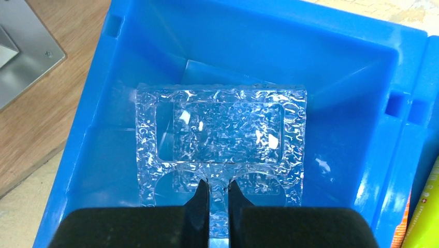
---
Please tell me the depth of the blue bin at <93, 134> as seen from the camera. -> Looks like 114 mm.
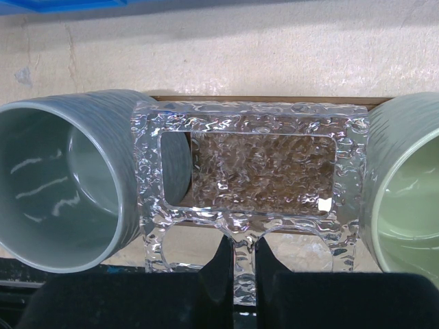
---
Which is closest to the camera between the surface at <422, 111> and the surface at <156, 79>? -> Should be the surface at <422, 111>.
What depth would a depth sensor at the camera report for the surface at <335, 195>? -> About 121 mm.
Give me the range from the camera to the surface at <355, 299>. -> It's roughly 30 mm from the lens.
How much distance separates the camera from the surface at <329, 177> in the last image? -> I'd estimate 121 mm.
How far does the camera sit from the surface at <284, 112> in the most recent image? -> Around 123 mm.
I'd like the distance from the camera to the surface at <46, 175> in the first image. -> It's roughly 229 mm from the lens.
